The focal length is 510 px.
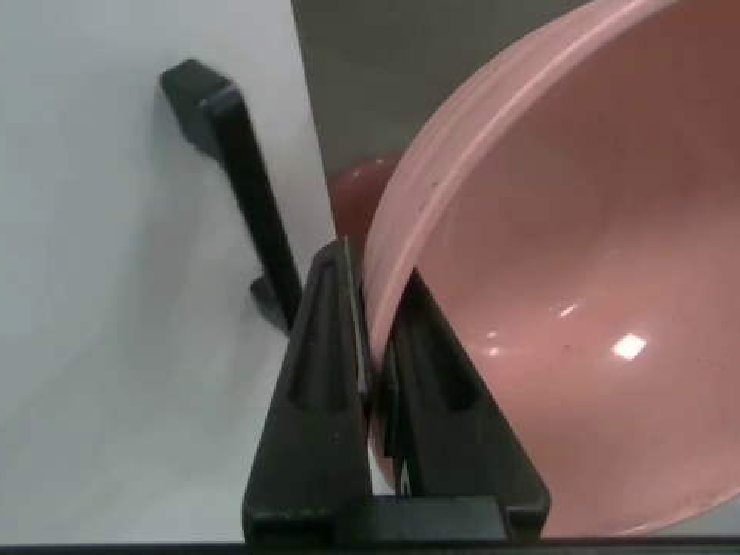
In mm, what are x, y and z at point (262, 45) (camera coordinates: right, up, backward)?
(-35, 75, -161)

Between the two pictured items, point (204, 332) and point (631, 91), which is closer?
point (631, 91)

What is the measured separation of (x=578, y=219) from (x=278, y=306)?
0.121 meters

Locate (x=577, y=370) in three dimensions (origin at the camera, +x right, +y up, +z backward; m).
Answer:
(0.066, -0.030, -0.168)

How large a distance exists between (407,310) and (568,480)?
0.314 ft

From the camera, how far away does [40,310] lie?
0.147 m

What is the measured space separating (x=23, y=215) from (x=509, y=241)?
0.139m

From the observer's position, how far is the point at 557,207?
0.154 metres

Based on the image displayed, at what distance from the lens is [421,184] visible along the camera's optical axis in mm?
89

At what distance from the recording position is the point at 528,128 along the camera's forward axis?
0.433 ft

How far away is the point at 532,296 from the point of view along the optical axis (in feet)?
0.541

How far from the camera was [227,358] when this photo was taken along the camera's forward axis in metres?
0.227

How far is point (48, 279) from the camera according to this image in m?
0.144

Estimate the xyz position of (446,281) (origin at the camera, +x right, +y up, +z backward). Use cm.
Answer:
(2.1, -0.1, -14.9)

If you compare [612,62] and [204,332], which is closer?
[612,62]

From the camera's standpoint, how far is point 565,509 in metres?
0.150

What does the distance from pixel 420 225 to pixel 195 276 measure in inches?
5.09

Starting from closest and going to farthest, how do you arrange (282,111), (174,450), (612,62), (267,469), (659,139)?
1. (267,469)
2. (612,62)
3. (659,139)
4. (282,111)
5. (174,450)

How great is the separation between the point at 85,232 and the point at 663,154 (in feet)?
0.557

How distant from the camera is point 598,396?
166 mm

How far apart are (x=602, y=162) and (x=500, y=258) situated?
0.038 m

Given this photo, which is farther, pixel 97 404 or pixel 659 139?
pixel 97 404

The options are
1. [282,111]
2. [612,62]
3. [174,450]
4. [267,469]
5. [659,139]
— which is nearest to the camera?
[267,469]
